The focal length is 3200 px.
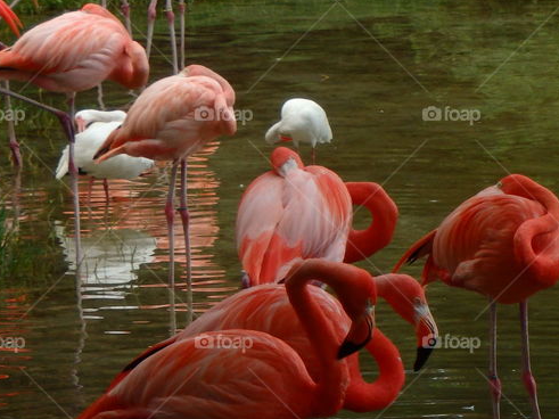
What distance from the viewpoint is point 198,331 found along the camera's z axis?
7.82 m

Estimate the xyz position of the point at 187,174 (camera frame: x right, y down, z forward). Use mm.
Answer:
(-470, -177, 16289)

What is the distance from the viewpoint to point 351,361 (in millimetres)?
7638

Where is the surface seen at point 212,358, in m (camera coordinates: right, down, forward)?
(-0.15, 0.33, 7.21)

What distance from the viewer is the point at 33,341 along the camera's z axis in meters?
11.1

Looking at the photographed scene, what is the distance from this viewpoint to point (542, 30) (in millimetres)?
24734

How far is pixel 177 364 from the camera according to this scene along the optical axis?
287 inches

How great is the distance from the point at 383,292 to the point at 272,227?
77.6 inches

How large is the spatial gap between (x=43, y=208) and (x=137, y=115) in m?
2.77

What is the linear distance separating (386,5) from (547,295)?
52.6 ft

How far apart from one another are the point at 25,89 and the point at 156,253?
731 cm

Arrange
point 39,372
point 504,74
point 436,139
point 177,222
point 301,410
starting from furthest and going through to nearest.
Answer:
point 504,74
point 436,139
point 177,222
point 39,372
point 301,410

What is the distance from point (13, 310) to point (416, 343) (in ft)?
6.13

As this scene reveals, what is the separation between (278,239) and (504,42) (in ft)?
45.7

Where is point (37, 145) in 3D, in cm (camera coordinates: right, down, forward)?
(-136, -36, 1795)

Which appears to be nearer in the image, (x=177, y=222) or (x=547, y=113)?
(x=177, y=222)

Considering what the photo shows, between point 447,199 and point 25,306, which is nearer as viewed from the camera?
point 25,306

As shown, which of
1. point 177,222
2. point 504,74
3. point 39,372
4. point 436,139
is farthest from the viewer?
point 504,74

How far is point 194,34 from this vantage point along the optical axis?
2483cm

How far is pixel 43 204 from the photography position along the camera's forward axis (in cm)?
1521

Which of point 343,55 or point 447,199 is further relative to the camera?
point 343,55

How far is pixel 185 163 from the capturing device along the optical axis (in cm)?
1311

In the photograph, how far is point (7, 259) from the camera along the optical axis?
1306 centimetres
